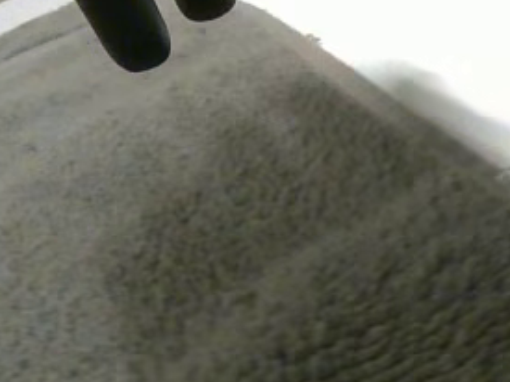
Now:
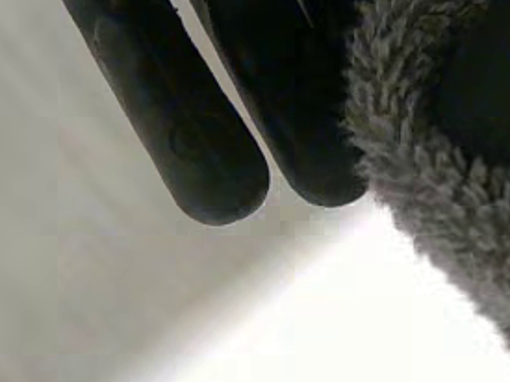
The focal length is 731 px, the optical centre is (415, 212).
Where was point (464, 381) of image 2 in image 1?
out of view
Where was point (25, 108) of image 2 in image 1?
out of view
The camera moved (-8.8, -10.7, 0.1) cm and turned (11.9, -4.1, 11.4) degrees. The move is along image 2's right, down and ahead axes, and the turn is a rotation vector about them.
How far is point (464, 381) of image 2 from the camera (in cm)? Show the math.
Match in image 1: out of view, so can't triangulate
Depth ≈ 35.8 cm
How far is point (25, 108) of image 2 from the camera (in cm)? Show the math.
Match in image 1: out of view, so can't triangulate
Depth ≈ 51.9 cm
